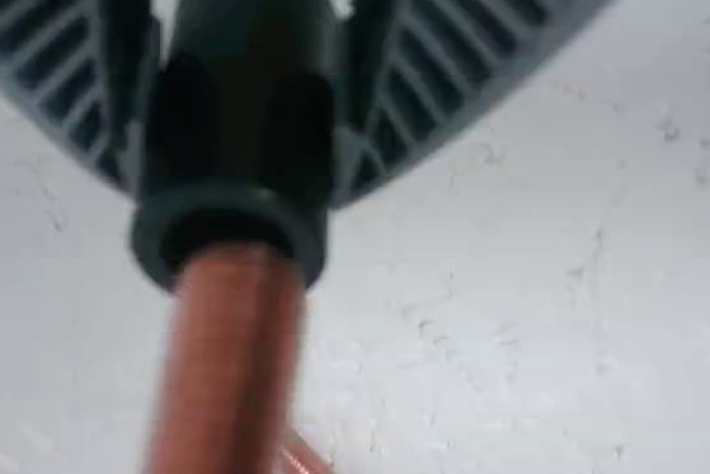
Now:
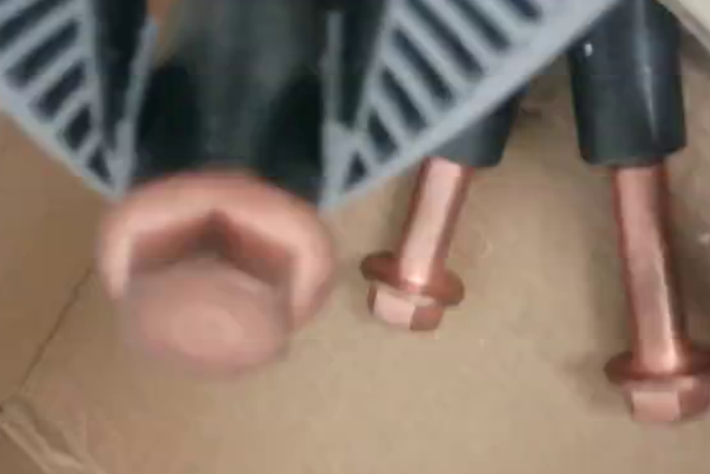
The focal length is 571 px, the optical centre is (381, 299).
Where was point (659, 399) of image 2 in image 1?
out of view
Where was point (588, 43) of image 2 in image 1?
out of view
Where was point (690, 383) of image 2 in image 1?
out of view
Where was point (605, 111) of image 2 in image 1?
out of view
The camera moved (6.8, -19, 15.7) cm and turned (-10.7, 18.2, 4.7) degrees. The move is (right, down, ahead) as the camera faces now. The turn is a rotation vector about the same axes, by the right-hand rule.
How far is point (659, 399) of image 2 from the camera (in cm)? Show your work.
Match in image 1: out of view, so can't triangulate
Depth by eye ≈ 13.1 cm
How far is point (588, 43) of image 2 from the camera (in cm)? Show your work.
Match in image 1: out of view, so can't triangulate
Depth by eye ≈ 11.6 cm
